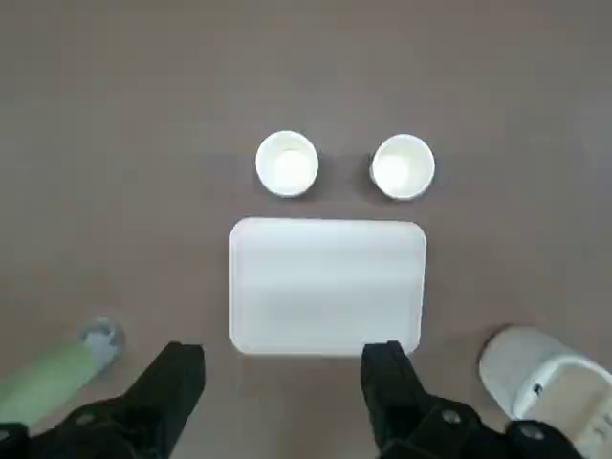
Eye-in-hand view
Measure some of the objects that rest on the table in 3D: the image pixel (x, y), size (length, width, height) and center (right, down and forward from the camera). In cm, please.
- white cup: [403, 167]; [8.2, 6.2, 10.2]; [13.1, -8.4, 52.0] cm
- white cup: [286, 163]; [8.1, 8.1, 8.8]; [-2.5, -9.0, 52.7] cm

